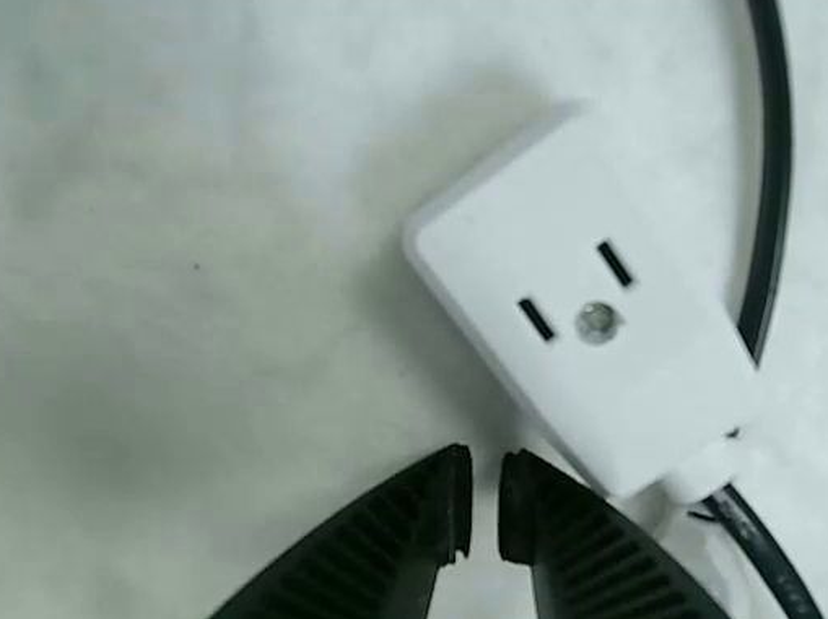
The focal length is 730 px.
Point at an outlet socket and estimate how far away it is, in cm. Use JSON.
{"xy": [589, 324], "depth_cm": 11.0}
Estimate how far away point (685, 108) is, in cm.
11.5
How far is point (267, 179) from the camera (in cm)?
12.1
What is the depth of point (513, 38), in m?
0.115
